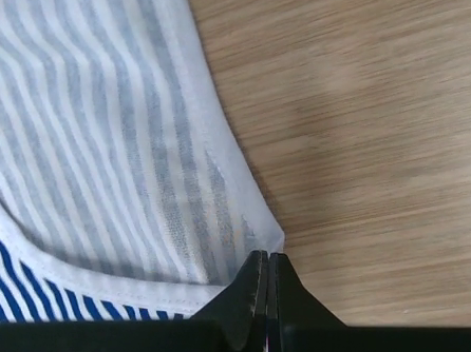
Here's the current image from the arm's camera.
Query: Along the approach direction, how far must the gripper still advance to reach the cloth @ column 101, row 198?
Result: 2.9cm
Query: For alignment with the cloth @ column 101, row 198, what lateral step should the arm take?
Result: left 6.8cm
